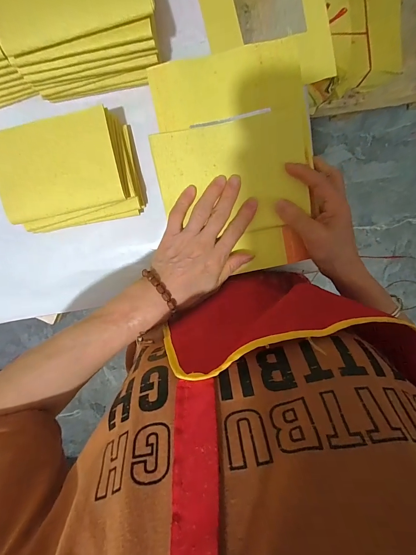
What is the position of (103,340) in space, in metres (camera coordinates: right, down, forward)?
(-0.102, 0.062, 0.276)

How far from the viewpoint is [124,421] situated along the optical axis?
182 mm

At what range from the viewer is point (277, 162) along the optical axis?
303 millimetres

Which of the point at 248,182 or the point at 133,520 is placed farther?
the point at 248,182

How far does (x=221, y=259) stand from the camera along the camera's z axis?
0.298 m

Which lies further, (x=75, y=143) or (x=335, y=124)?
(x=335, y=124)

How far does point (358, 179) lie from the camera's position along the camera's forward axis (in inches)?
51.71

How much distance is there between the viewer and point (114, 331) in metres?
0.277

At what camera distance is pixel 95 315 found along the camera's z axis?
0.934 feet

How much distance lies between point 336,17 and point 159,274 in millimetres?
949

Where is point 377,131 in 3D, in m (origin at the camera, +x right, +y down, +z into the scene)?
(0.749, -0.646, 1.254)

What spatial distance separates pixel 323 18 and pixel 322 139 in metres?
0.976

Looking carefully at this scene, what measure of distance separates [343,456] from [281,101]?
12.15 inches

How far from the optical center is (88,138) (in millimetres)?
340

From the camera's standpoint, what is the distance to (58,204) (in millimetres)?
364

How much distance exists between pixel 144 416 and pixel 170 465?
0.034m

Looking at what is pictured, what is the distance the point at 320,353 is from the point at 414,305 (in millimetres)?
1574

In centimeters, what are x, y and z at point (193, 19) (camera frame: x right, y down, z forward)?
(-1.9, -34.5, 37.9)

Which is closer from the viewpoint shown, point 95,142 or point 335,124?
point 95,142

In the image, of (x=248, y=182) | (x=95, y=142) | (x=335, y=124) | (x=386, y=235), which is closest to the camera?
(x=248, y=182)

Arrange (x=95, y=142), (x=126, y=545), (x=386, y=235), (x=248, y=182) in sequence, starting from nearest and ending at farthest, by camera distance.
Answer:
1. (x=126, y=545)
2. (x=248, y=182)
3. (x=95, y=142)
4. (x=386, y=235)

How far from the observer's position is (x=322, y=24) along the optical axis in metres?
0.379

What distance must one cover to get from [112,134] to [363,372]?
1.196ft
